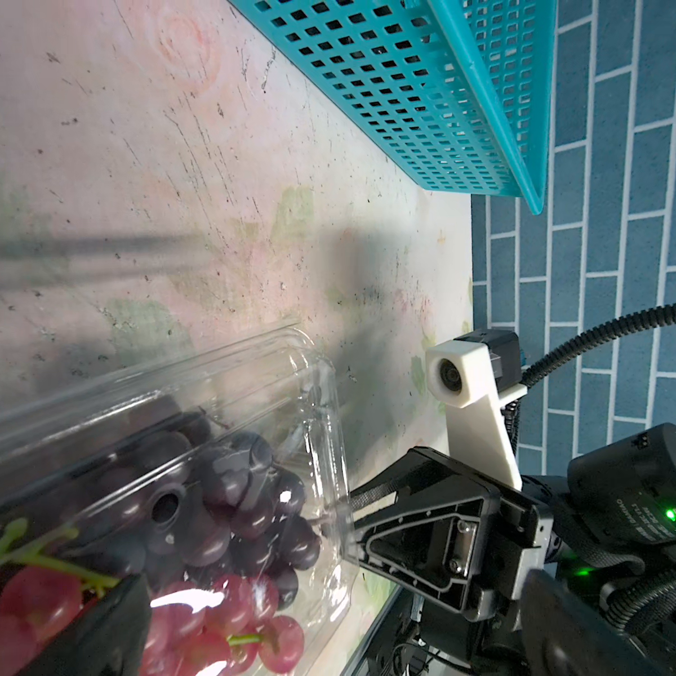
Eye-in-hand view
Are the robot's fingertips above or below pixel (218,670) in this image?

above

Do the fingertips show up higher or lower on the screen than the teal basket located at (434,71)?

lower

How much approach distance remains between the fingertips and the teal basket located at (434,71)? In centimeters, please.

17.3 cm

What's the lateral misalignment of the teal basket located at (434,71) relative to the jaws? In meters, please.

0.051 m right

